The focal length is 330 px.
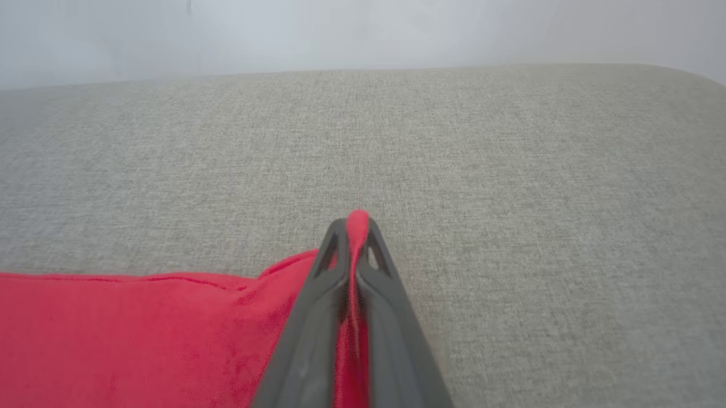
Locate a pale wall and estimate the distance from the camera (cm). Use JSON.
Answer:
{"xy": [364, 8], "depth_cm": 34.0}

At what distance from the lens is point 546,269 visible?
12.2 cm

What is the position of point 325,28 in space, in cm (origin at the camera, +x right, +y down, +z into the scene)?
(-4.1, -18.9, 35.4)

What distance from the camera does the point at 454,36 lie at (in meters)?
0.361

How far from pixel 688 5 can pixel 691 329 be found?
413 millimetres

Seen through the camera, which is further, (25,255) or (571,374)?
(25,255)

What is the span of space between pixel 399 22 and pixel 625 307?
1.101ft

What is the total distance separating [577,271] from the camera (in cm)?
12.2

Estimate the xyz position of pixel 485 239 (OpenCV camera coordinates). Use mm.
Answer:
(50, 15, 131)

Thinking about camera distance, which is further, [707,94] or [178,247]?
[707,94]

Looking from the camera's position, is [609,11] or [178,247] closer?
[178,247]

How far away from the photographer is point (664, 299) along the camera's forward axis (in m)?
0.114

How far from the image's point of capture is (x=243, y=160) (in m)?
0.166

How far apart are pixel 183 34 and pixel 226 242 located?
333 mm

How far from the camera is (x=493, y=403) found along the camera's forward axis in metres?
0.094

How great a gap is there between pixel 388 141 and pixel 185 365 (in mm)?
134

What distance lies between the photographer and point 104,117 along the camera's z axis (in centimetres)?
20.0

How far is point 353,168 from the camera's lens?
160 millimetres
